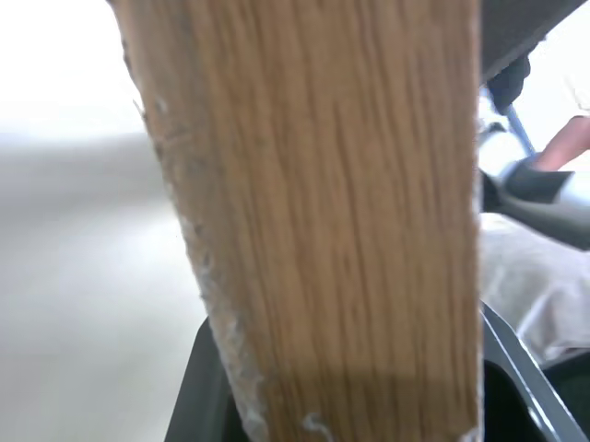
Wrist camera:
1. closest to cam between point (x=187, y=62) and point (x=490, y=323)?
point (x=187, y=62)
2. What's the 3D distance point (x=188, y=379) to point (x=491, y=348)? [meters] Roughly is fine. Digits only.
0.06
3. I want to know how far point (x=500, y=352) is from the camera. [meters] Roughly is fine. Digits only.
0.07
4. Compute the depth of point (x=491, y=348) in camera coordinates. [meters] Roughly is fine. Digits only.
0.07
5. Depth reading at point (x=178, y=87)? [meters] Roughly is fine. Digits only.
0.05
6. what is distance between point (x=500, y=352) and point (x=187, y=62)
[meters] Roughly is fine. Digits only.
0.07
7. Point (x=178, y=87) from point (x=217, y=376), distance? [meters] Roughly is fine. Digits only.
0.05
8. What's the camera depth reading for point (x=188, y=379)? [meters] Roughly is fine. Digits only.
0.07
